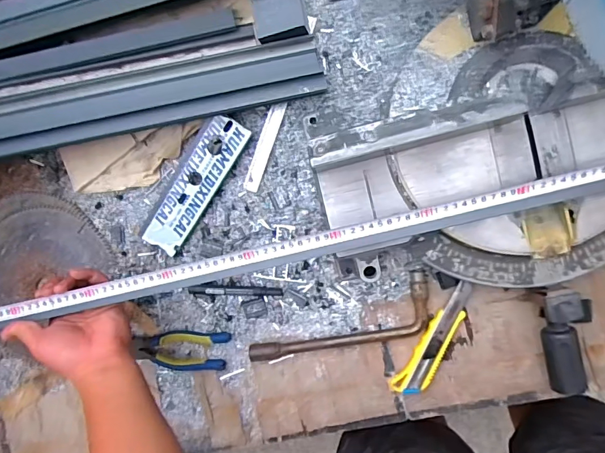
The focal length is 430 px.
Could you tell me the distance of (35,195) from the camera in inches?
26.06

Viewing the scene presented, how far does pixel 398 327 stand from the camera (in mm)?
590

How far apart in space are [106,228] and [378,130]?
1.412ft

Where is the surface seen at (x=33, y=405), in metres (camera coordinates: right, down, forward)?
(-0.418, 0.279, 0.659)

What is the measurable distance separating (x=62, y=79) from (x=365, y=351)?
1.835 feet

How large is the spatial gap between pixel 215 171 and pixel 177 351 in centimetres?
27.4

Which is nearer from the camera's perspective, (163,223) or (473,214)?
(473,214)

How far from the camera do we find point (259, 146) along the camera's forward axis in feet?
1.985

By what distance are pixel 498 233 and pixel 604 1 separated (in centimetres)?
24.3

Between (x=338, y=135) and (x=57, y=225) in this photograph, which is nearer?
(x=338, y=135)

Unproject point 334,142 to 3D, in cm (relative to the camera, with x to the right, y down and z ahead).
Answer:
(3.5, -9.3, 48.7)

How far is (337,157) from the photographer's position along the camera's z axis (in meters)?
0.455

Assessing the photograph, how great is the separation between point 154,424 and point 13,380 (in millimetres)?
390

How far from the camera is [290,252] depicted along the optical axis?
1.955 ft

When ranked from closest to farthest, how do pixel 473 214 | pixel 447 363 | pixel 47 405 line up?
pixel 473 214, pixel 447 363, pixel 47 405

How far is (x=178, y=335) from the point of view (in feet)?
2.085

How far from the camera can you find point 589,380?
564 millimetres

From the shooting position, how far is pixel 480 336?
1.881ft

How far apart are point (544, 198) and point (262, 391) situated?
0.435 meters

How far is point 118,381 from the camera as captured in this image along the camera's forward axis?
0.456 metres

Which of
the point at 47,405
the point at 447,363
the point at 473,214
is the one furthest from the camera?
the point at 47,405

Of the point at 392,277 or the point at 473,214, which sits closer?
the point at 473,214

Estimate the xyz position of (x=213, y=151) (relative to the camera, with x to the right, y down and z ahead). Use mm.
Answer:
(-120, -101, 590)
